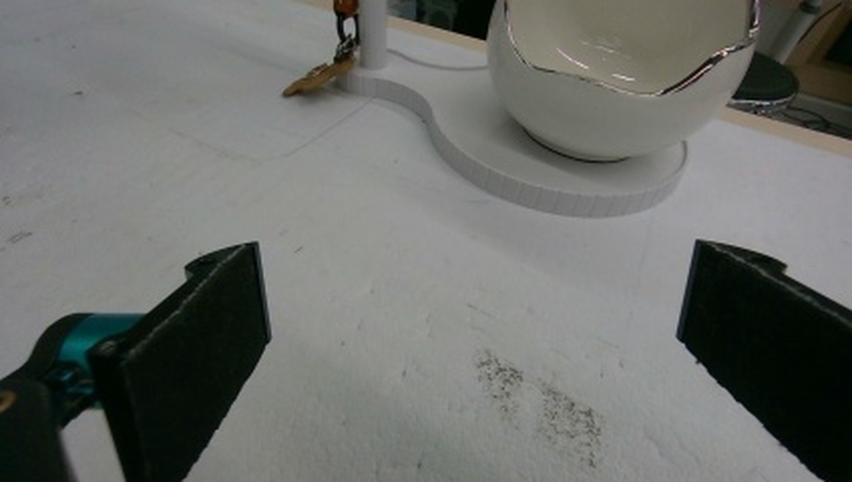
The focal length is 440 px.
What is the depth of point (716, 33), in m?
0.222
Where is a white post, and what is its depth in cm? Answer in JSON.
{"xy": [370, 37], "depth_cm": 30.7}
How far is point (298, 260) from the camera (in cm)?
20.4
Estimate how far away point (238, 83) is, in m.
0.323
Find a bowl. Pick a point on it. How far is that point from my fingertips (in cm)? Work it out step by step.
Where the fingertips would meet: at (459, 266), depth ≈ 11.2 cm
Bowl: at (619, 71), depth ≈ 26.4 cm
Ahead = object depth - fingertip depth = 26.4 - 11.2 = 15.2 cm
Right of the fingertips ≈ 10.9 cm
Down from the fingertips ≈ -10.9 cm
Total distance = √(ahead² + right² + down²) = √(15.2² + 10.9² + (-10.9)²) = 21.6 cm
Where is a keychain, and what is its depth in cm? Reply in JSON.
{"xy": [324, 73], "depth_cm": 30.4}
